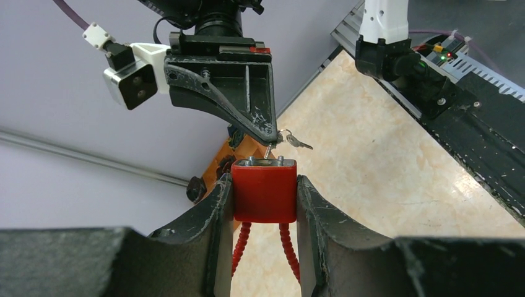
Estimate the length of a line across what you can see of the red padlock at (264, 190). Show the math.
Actual span ≈ 3.2 cm
Endpoints: (264, 159), (264, 222)
Apparent span = 222 - 159 = 63 px
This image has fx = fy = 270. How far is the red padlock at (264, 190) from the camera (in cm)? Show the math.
Distance = focal length * actual span / apparent span = 270 * 3.2 / 63 = 13.7 cm
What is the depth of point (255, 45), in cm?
25.4
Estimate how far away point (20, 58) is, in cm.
62.5
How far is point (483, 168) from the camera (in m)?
0.406
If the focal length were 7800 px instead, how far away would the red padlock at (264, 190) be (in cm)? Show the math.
Distance = focal length * actual span / apparent span = 7800 * 3.2 / 63 = 396.2 cm
